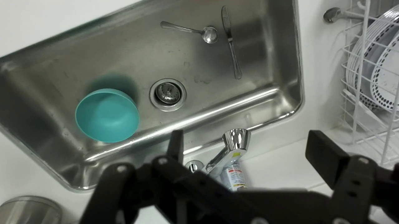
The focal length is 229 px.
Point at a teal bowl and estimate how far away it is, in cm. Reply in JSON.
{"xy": [107, 115], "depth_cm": 70.5}
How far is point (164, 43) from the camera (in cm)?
62.6
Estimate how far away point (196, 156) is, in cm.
68.3
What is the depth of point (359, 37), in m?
0.518
